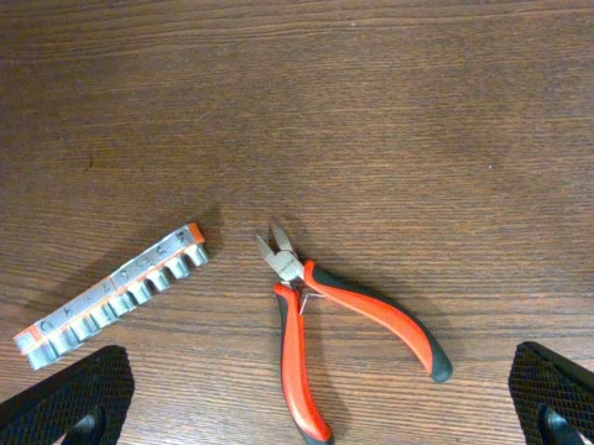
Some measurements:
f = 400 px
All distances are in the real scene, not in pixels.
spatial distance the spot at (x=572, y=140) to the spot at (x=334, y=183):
115 millimeters
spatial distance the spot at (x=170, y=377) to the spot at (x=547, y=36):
262 millimeters
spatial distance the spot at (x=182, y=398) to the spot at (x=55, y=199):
145 millimeters
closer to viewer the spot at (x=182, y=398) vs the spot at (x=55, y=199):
the spot at (x=182, y=398)
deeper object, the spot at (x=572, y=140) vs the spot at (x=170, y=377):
the spot at (x=170, y=377)
